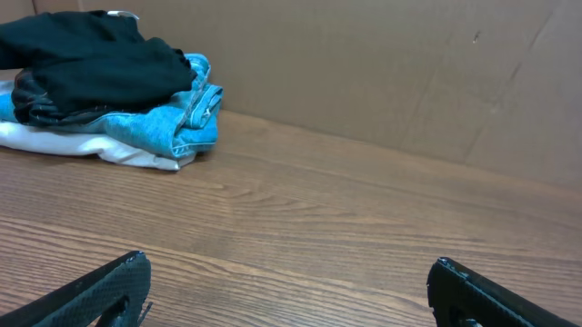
<question>Moving forward 0.1 m along where it's aimed, does the hand stay short of the smeared black cloth garment seen at <100, 72>?
A: No
B: Yes</question>
<answer>B</answer>
<question>In the image from the wrist camera, what shift lines the gripper up on the smeared black cloth garment seen at <100, 72>?
A: 0.227 m right, 0.017 m up
B: 0.227 m left, 0.017 m up</question>
<answer>B</answer>
